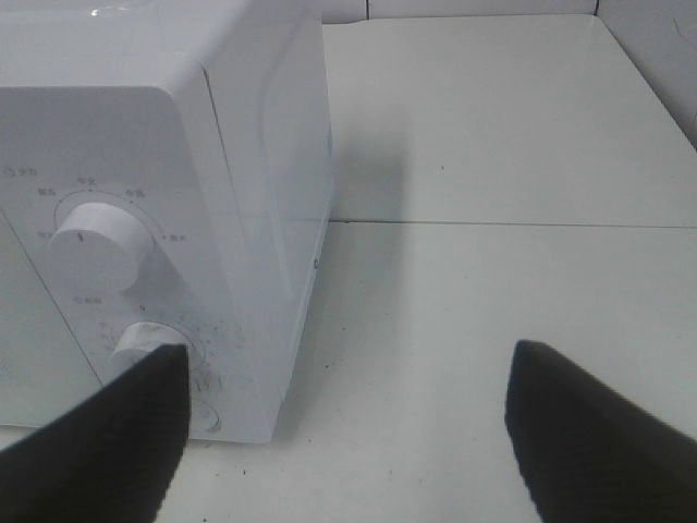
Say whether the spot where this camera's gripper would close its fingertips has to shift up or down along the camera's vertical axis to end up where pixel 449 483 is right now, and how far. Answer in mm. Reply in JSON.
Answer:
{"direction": "down", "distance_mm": 117}

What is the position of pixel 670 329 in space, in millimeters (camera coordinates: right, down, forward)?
(249, 69, 424)

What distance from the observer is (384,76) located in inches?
32.80

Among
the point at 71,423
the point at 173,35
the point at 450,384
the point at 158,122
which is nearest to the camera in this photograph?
the point at 71,423

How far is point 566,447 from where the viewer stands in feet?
0.311

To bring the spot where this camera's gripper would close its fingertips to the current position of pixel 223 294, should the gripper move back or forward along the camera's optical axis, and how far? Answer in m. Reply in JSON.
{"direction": "forward", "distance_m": 0.141}

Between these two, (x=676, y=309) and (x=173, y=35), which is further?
(x=676, y=309)

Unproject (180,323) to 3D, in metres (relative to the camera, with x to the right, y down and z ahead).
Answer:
(-0.085, 0.042, 0.277)

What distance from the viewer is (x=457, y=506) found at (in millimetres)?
324

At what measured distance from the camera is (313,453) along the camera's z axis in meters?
0.355

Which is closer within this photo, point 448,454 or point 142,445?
point 142,445

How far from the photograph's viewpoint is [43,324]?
0.956 feet

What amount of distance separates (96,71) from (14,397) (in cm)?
23.5

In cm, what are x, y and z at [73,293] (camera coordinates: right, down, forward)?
(-13.6, 2.7, 27.2)

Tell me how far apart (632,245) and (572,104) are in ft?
0.961

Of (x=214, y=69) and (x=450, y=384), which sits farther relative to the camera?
(x=450, y=384)

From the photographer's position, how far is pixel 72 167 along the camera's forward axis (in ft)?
0.732

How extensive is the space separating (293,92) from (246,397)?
205 millimetres

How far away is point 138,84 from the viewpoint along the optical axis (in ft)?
0.657

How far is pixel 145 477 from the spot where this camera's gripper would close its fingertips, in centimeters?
4.4

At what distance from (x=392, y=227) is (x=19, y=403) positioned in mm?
341

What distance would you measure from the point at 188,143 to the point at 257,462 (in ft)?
0.752

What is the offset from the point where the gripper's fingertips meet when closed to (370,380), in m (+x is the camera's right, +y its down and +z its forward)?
(0.017, 0.072, 0.279)

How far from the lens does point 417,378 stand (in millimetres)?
398

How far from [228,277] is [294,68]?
187 millimetres

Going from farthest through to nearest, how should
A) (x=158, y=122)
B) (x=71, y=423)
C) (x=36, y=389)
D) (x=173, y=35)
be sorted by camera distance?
(x=36, y=389) > (x=173, y=35) > (x=158, y=122) > (x=71, y=423)

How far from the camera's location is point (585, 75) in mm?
795
